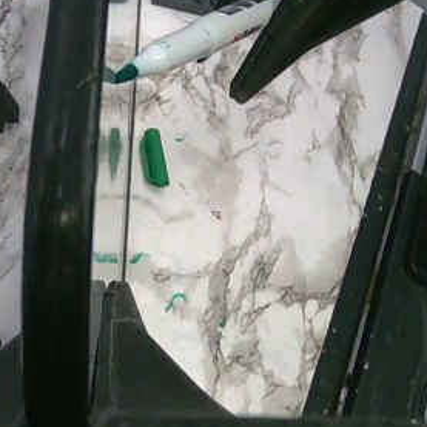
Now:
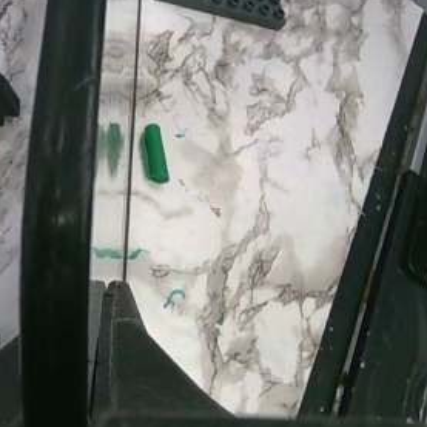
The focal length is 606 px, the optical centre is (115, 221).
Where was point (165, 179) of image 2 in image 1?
[165, 183]
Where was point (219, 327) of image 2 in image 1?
[221, 330]
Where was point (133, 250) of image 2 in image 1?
[134, 254]
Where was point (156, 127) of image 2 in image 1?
[156, 131]
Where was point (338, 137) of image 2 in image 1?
[339, 139]
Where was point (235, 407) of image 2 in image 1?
[237, 409]
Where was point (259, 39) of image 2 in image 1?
hidden
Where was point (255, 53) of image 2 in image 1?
hidden
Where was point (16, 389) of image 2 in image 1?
on the gripper
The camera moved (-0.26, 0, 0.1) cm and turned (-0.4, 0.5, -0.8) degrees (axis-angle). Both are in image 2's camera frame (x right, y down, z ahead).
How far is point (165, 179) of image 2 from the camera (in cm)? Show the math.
Match in image 1: (165, 183)
Lens distortion: small
With the camera's turn undone = (165, 183) rotated by (0.4, -0.5, 0.8) degrees = (160, 179)
Shift in x = 160 - 165 = -5 px, too small to triangulate
Depth by eye ~ 40.4 cm
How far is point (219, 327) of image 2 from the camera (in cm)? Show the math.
Match in image 1: (221, 330)
Lens distortion: small
With the camera's turn undone = (221, 330) rotated by (0.4, -0.5, 0.8) degrees = (214, 327)
Shift in x = 214 - 219 = -5 px, too small to triangulate
Depth by eye ~ 38.3 cm
